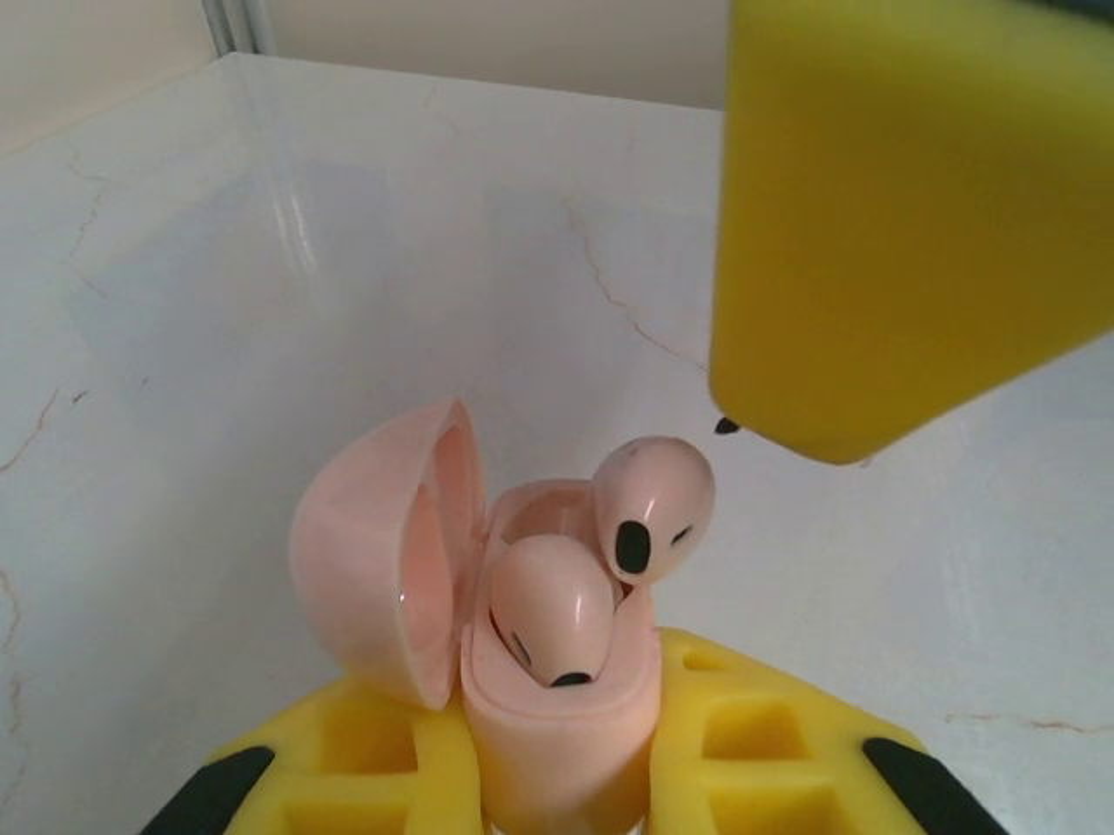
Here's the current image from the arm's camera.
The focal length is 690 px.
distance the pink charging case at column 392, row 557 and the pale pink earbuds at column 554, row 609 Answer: 16 millimeters
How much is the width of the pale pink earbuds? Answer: 13 millimeters
